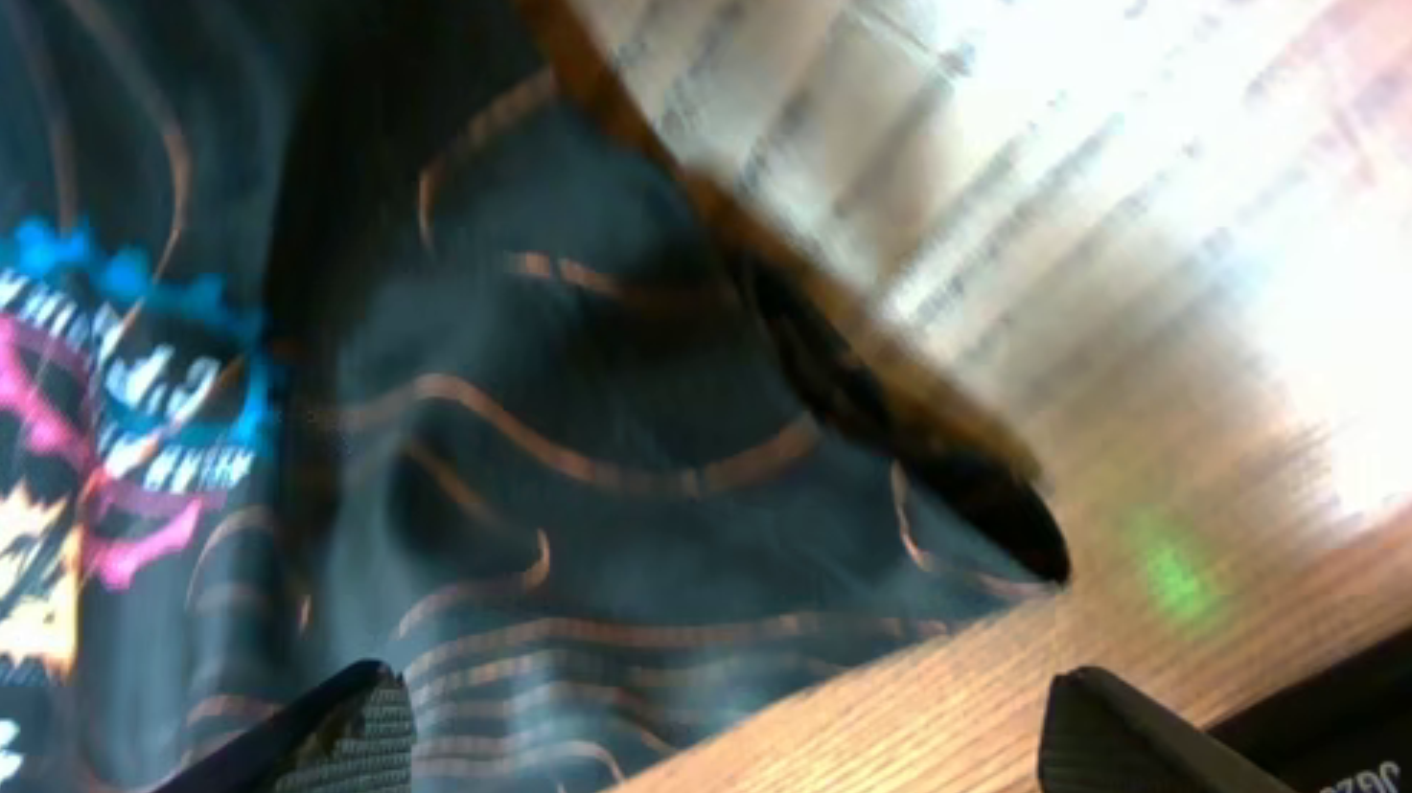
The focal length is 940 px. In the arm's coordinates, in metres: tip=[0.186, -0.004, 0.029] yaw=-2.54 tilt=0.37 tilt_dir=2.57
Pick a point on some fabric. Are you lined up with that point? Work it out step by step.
Fabric: pixel (314, 380)
Going straight down, the gripper lands at: (690, 490)
Error right in the picture ≈ -0.041 m
Error up in the picture ≈ 0.017 m
Picture right, in the arm's axes = (cos(yaw), sin(yaw)) = (cos(-2.54), sin(-2.54)) = (-0.824, -0.566)
Picture up, in the arm's axes = (-sin(yaw), cos(yaw)) = (0.566, -0.824)
Move = error right × picture right + error up × picture up = -0.041 × (-0.824, -0.566) + 0.017 × (0.566, -0.824) = (0.043, 0.009) m
New position = tip + move = (0.186, -0.004) + (0.043, 0.009) = (0.229, 0.005) m
Length of the move = √(0.043² + 0.009²) = 0.044 m
Lined up (within 0.02 m)? 0.044 ≥ 0.02, so no
